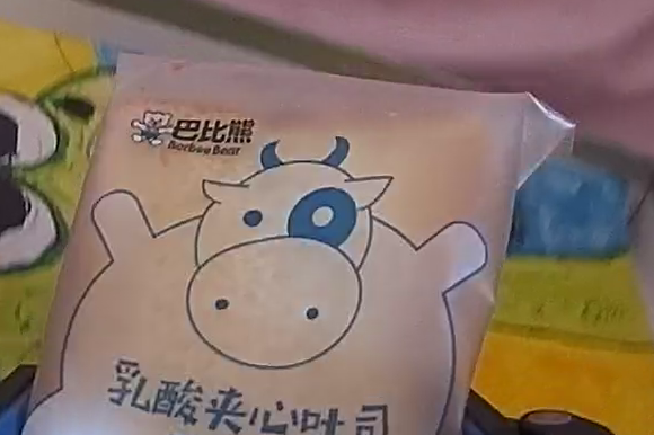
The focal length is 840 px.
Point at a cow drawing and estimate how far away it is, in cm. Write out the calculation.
Pixel: (249, 325)
Endpoints: (64, 326), (465, 371)
Apparent size = √((465 - 64)² + (371 - 326)²) = 404 px
Real size ≈ 5.9 cm
Distance = focal length · real size / apparent size = 840 · 5.9 / 404 = 12.3 cm
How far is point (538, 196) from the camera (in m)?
0.31
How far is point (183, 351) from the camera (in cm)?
11.9
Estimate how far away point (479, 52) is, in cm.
32.9
